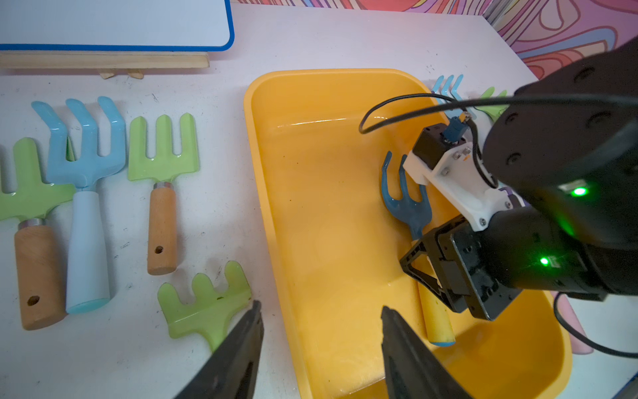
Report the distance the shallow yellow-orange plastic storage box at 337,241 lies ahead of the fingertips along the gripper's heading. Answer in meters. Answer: ~0.149m
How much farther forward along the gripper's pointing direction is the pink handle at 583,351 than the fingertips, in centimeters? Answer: ~9.3cm
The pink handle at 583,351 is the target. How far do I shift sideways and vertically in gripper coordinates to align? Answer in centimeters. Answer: right by 31.0cm; down by 18.2cm
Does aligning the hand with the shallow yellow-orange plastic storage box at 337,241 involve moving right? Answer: yes
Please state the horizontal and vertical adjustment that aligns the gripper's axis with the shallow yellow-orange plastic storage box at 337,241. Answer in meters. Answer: right by 0.022m; down by 0.075m
